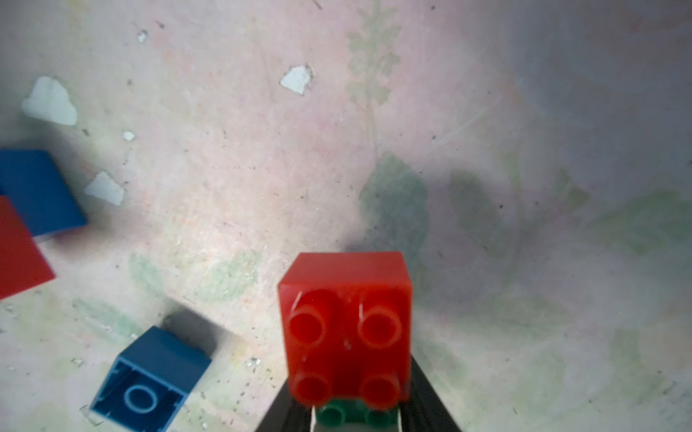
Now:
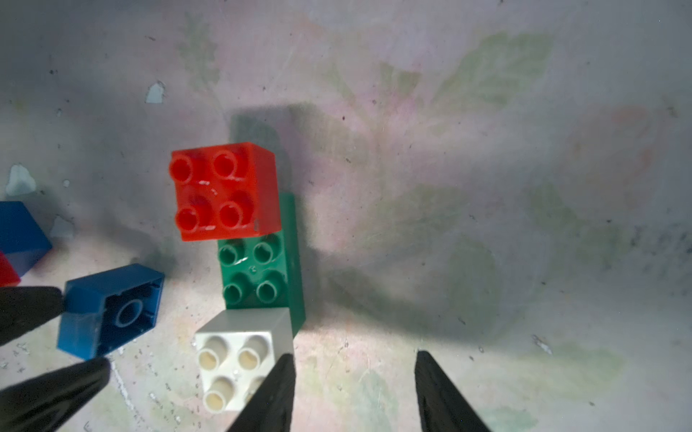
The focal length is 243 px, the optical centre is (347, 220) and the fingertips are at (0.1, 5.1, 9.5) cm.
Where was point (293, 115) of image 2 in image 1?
[452, 181]
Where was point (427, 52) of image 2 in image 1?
[606, 180]
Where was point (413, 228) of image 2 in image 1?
[514, 328]
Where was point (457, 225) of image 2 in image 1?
[550, 338]
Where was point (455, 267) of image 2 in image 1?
[531, 370]
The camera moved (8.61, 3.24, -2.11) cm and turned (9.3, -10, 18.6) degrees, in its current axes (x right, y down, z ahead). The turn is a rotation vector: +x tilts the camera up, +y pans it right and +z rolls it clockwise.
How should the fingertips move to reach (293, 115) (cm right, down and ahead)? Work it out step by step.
In image 1: (452, 181)
Lens distortion: small
Corrected for the turn = (452, 181) rotated by (-9.3, 10, -18.6) degrees = (489, 178)
Parallax in x = 489 - 293 = 196 px
Pixels from centre = 489 - 347 = 142 px
Depth = (focal length × move right - pixels from centre × move ahead) / parallax = (243 × 8.61 - 142 × (-2.11)) / 196 = (2092.23 - (-299.62)) / 196 = 2391.85 / 196 = 12.2 cm
Right of the camera ≈ -2.7 cm
Down from the camera ≈ -4.9 cm
Offset = (right, down, depth) - fingertips = (-2.7, -4.9, 12.2) - (0.1, 5.1, 9.5) = (-2.8, -10.0, 2.7) cm
Between the fingers? no
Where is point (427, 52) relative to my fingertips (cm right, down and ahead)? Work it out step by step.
In image 1: (606, 180)
Lens distortion: small
Corrected for the turn = (606, 180) rotated by (-9.3, 10, -18.6) degrees = (673, 113)
Parallax in x = 673 - 427 = 246 px
Pixels from centre = 673 - 347 = 326 px
Depth = (focal length × move right - pixels from centre × move ahead) / parallax = (243 × 8.61 - 326 × (-2.11)) / 246 = (2092.23 - (-687.86)) / 246 = 2780.09 / 246 = 11.3 cm
Right of the camera ≈ 3.7 cm
Down from the camera ≈ -7.3 cm
Offset = (right, down, depth) - fingertips = (3.7, -7.3, 11.3) - (0.1, 5.1, 9.5) = (3.6, -12.4, 1.8) cm
Between the fingers? no
